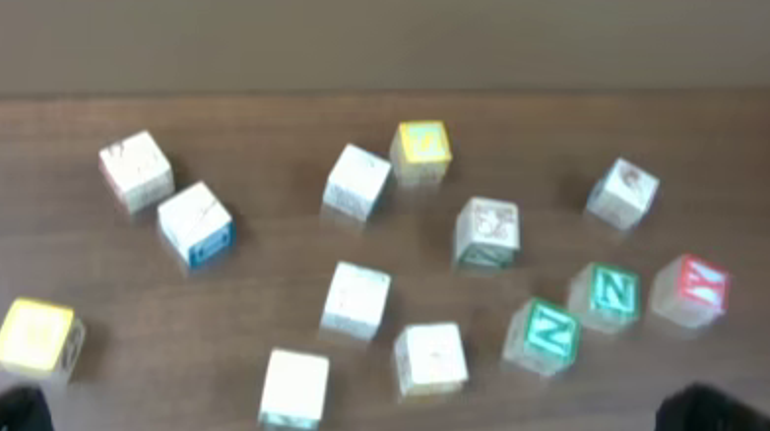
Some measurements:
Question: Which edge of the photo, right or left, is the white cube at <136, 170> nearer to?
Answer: left

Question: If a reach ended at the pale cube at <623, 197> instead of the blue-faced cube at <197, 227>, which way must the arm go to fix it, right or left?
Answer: left

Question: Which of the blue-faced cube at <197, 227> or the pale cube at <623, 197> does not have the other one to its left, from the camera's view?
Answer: the blue-faced cube

